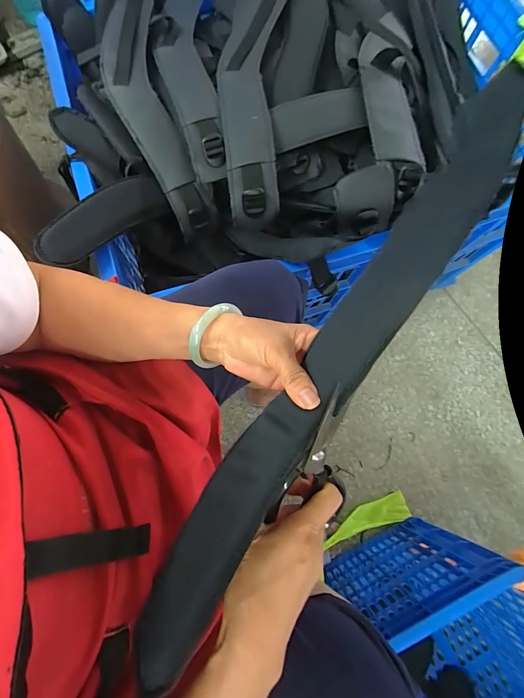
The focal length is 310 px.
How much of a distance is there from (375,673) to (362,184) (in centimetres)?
52.4

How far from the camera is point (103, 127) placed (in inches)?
19.26

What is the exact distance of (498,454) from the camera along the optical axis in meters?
0.81

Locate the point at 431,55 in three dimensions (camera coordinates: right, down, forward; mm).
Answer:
(272, -479, 561)

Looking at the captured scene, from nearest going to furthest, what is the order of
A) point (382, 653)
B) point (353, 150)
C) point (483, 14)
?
1. point (382, 653)
2. point (353, 150)
3. point (483, 14)

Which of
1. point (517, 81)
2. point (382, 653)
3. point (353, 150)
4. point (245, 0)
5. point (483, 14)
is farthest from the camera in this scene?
point (483, 14)

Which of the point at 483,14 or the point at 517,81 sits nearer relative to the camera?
the point at 517,81

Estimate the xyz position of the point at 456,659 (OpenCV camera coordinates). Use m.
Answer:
(0.397, 0.649, 0.662)

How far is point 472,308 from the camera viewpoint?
91.3 centimetres

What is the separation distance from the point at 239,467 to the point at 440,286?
870 millimetres

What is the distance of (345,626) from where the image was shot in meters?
0.34

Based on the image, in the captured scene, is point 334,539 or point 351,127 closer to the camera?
point 351,127

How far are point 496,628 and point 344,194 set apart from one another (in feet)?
2.72

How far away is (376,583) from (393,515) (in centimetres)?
18.5

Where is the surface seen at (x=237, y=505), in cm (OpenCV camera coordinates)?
(-2.0, 11.4, 22.1)

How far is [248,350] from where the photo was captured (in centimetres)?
27.5

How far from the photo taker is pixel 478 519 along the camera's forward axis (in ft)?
2.49

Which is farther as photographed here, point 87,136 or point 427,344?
point 427,344

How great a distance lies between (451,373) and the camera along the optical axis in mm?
853

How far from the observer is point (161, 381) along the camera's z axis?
1.125 feet

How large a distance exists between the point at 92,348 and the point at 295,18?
0.61 metres

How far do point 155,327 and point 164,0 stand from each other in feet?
2.24

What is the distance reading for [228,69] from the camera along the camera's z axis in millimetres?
497
